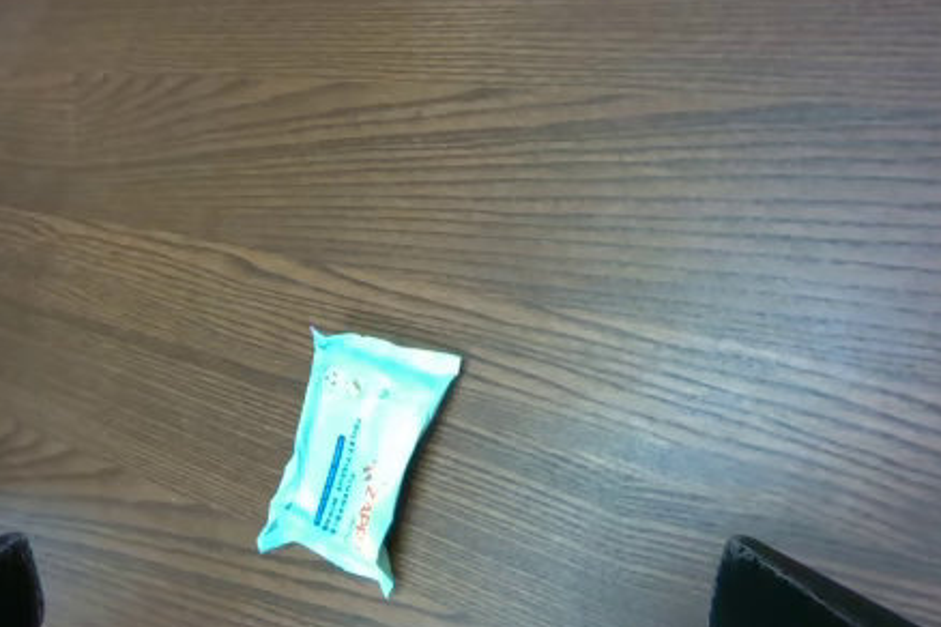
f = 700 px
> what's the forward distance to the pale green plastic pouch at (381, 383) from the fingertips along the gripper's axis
0.25 m ahead.
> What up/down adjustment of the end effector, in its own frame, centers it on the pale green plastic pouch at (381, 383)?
Go 0.11 m down.
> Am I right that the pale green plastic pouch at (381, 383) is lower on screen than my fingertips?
No.
